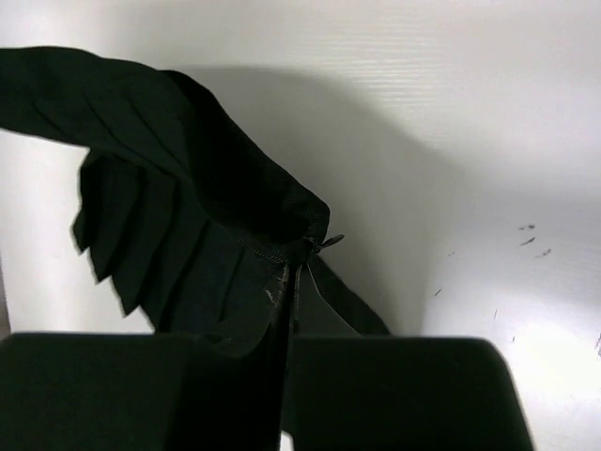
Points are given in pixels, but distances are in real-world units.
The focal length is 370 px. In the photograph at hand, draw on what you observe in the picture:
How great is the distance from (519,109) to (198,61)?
0.30m

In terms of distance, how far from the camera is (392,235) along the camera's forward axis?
1.063 feet

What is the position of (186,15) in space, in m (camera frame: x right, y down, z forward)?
(-0.125, -0.212, 0.374)

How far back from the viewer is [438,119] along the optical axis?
28.8 cm

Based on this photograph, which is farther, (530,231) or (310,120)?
(310,120)

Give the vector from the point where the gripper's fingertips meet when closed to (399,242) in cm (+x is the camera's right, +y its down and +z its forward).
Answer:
(8.5, -0.2, 17.3)

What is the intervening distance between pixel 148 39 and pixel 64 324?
483mm

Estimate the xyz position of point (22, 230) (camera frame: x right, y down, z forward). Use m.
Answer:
(-0.480, 0.013, 0.609)

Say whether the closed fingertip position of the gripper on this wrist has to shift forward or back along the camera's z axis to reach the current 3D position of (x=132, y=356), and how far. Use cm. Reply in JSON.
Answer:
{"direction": "back", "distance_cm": 11.6}

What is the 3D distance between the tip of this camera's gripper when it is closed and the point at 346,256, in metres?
0.20

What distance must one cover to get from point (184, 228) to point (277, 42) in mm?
226

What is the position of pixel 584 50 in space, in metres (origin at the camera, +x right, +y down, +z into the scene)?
(0.180, -0.113, 0.239)

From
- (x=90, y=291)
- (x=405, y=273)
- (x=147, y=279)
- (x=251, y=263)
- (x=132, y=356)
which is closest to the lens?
(x=132, y=356)

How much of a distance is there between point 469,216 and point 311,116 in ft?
0.53

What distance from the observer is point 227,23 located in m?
0.35

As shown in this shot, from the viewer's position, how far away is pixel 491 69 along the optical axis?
0.867ft

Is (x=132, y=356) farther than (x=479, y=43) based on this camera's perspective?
No

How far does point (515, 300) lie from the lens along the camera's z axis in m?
0.29

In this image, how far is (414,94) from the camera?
0.29 m

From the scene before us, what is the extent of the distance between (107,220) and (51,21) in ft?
0.88

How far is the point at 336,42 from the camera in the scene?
0.31 meters

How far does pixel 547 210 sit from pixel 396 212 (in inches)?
4.39

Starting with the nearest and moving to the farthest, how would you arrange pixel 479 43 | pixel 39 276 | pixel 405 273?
pixel 479 43 < pixel 405 273 < pixel 39 276

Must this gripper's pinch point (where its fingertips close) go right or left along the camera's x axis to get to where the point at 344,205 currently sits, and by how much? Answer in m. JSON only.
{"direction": "right", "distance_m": 0.038}

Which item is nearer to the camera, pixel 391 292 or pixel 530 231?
pixel 530 231

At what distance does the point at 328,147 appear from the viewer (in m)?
0.33

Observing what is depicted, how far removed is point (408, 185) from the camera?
309 mm
